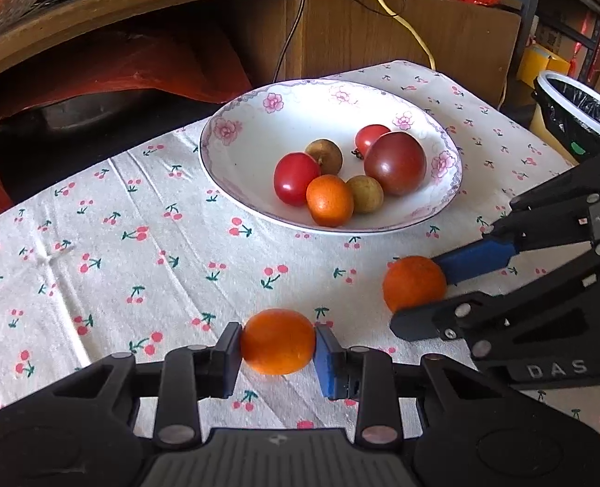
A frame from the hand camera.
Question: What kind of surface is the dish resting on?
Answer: It is resting on a table covered with a white cloth that has a red cherry print.

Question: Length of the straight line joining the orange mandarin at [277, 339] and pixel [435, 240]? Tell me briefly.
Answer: A string stretched from the orange mandarin at [277, 339] to pixel [435, 240] would measure 133 millimeters.

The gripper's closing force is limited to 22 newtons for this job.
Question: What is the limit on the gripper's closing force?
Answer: 22 newtons

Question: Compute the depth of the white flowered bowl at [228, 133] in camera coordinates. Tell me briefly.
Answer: In this image, the depth of the white flowered bowl at [228, 133] is roughly 248 millimeters.

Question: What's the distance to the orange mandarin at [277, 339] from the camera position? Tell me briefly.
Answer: In this image, the depth of the orange mandarin at [277, 339] is roughly 140 millimeters.

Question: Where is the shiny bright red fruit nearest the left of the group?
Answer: In the flower-patterned dish

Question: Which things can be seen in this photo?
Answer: In view are a flower-patterned dish, several small round fruits in orange, red and brown, black grippers, a patterned tablecloth and a bin with a black liner.

